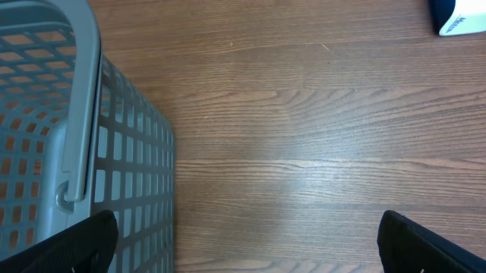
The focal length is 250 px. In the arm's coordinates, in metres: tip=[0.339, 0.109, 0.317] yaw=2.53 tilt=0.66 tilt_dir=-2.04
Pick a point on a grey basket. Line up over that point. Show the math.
Grey basket: at (88, 156)
Going straight down, the gripper lands at: (264, 196)
Gap right in the image ≈ -0.108 m
Gap up in the image ≈ 0.033 m
Image right, in the arm's axes = (cos(yaw), sin(yaw)) = (cos(2.53), sin(2.53)) = (-0.819, 0.574)
Image up, in the arm's axes = (-sin(yaw), cos(yaw)) = (-0.574, -0.819)
Move = gap right × image right + gap up × image up = -0.108 × (-0.819, 0.574) + 0.033 × (-0.574, -0.819) = (0.070, -0.089) m
Goal = tip + move = (0.339, 0.109) + (0.070, -0.089) = (0.409, 0.020) m
Distance to move = √(0.070² + (-0.089)²) = 0.113 m
Lined up already (within 0.02 m)? 0.113 ≥ 0.02, so no
